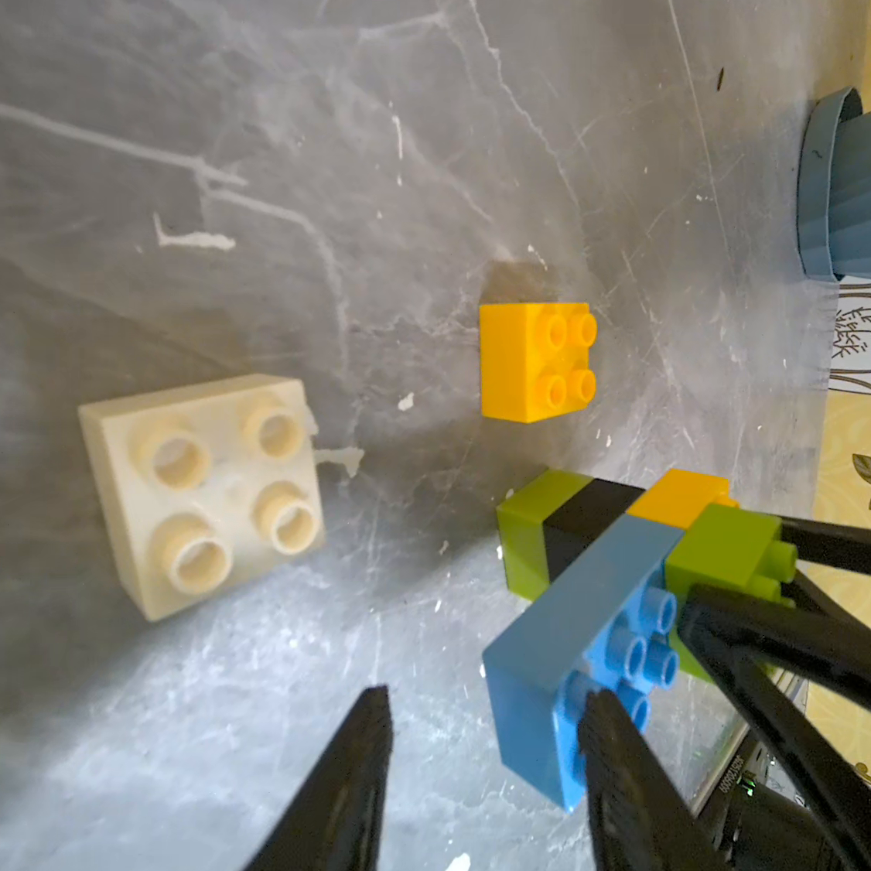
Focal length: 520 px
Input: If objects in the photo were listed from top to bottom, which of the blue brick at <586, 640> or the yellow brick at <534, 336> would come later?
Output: the blue brick
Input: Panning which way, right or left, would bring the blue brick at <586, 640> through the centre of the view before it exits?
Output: right
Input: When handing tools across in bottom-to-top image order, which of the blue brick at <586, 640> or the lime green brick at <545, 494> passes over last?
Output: the lime green brick
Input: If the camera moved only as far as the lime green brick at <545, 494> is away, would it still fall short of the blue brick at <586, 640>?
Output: no
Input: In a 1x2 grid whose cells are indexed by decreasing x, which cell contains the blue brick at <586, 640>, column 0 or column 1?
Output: column 0
